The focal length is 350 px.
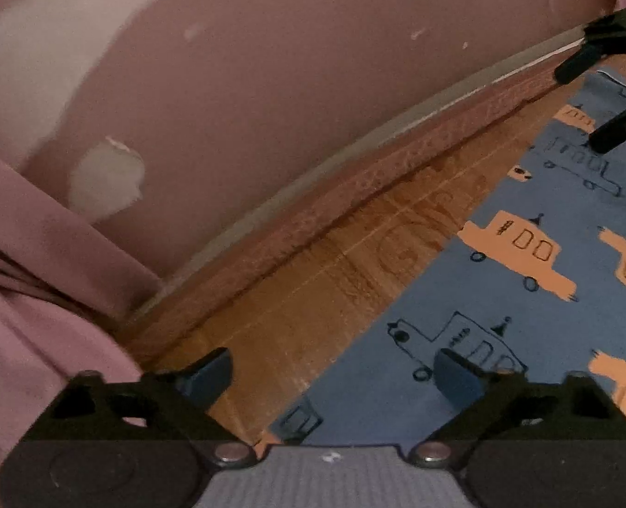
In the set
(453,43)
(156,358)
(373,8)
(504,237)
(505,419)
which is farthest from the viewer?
(453,43)

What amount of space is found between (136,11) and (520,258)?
375mm

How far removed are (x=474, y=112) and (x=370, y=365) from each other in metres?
0.272

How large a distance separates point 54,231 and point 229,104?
0.206 meters

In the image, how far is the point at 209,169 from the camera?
13.63 inches

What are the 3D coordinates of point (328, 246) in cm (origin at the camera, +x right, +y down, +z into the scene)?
(1.2, -0.6, 26.2)

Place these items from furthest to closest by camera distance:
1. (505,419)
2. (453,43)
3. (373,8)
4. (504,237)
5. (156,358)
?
(453,43) > (373,8) > (156,358) > (504,237) > (505,419)

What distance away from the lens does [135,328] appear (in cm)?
27.8

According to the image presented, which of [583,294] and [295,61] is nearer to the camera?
[583,294]

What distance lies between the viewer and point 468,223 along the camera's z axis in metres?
0.230

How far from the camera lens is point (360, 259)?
24.5 cm

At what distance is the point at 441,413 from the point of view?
16.1 centimetres

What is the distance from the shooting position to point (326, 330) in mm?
219

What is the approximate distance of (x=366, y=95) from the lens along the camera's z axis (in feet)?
1.216

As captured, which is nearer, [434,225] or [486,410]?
[486,410]

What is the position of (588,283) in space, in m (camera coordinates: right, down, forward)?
(0.175, 0.017, 0.166)

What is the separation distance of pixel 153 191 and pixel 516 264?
0.337 meters

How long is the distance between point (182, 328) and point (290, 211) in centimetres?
13.8

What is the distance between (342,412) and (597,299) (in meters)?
0.173

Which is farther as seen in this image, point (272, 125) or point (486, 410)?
point (272, 125)

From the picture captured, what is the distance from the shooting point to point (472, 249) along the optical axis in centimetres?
21.6

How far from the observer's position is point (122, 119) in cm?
27.6

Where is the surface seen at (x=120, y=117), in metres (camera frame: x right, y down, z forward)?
(-0.187, -0.132, 0.274)
